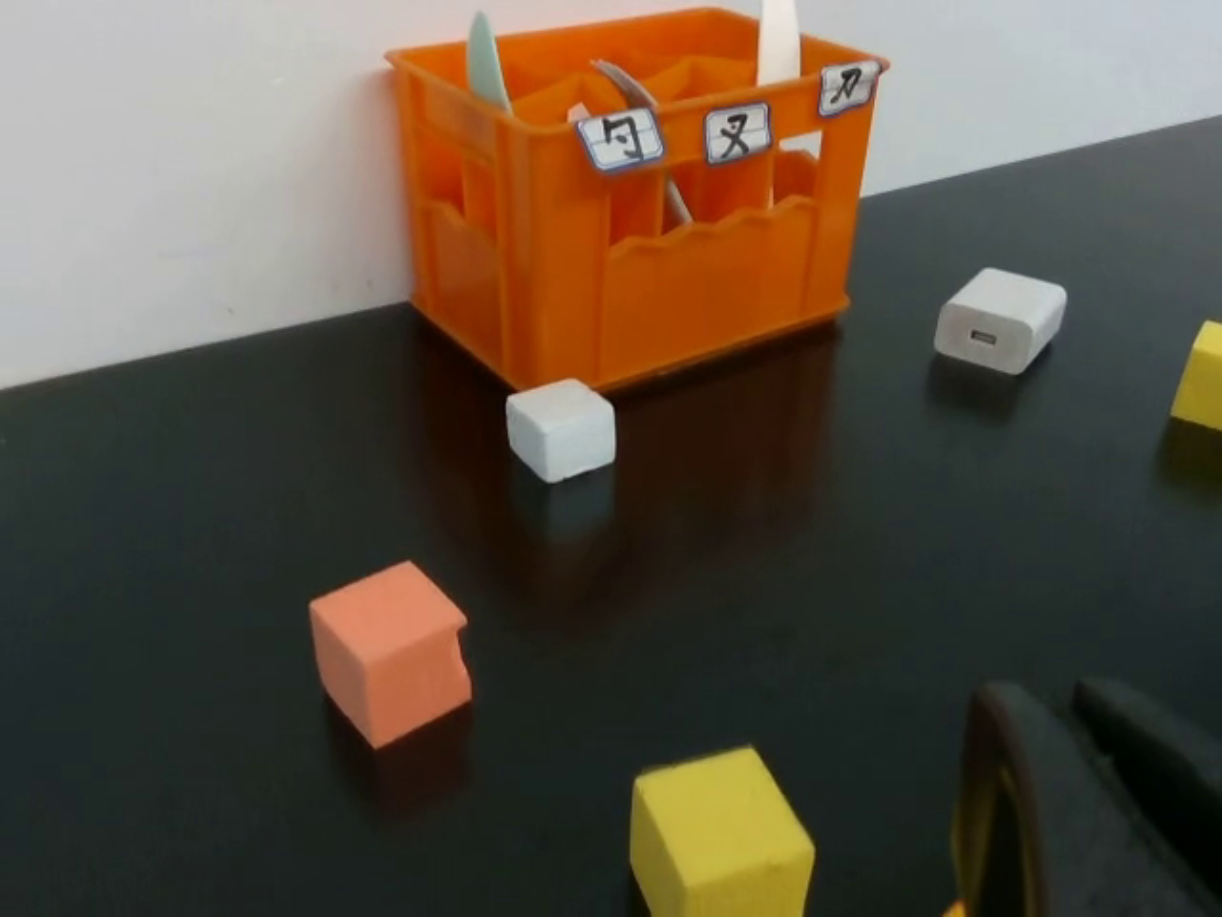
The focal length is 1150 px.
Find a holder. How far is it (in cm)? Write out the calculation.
Pixel: (688, 287)
Edge pixels: (408, 231), (863, 173)
Span in pixels = √((863 - 408)² + (231 - 173)²) = 459 px
True span ≈ 23.4 cm
Distance from the camera = focal length · true span / span in pixels = 1150 · 23.4 / 459 = 58.6 cm
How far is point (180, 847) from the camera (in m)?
0.337
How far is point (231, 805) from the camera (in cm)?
35.0
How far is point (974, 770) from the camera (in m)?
0.109
